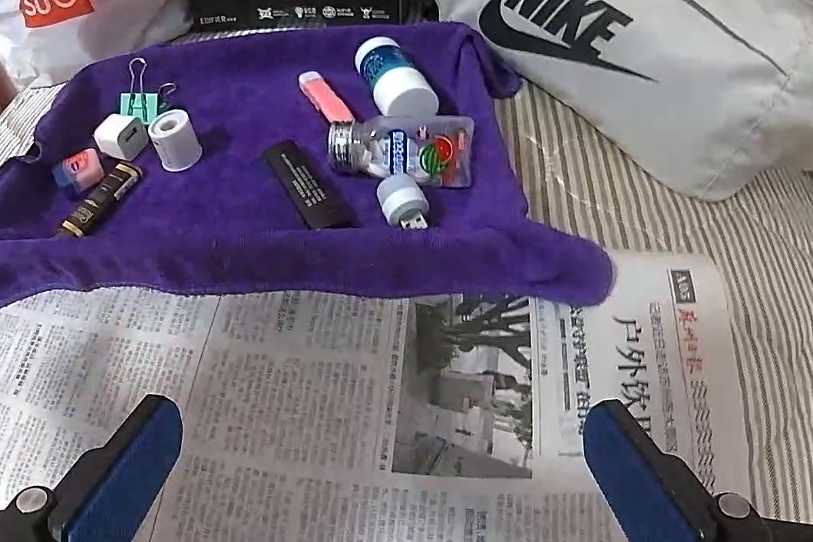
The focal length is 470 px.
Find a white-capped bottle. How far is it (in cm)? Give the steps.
Pixel: (396, 75)
Edges: (371, 96), (416, 68)
Size in the image = sqrt((416 - 371)^2 + (96 - 68)^2) = 53 px
Physical size ≈ 3.3 cm
Distance from the camera = focal length * physical size / size in the image = 470 * 3.3 / 53 = 29.3 cm
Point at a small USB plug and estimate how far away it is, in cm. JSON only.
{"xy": [405, 202], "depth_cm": 23.5}
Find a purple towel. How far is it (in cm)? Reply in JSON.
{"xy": [235, 250], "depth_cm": 21.2}
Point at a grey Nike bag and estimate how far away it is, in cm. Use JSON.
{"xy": [643, 20], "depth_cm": 22.1}
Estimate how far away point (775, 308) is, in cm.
21.6
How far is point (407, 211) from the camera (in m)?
0.239
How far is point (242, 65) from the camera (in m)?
0.338
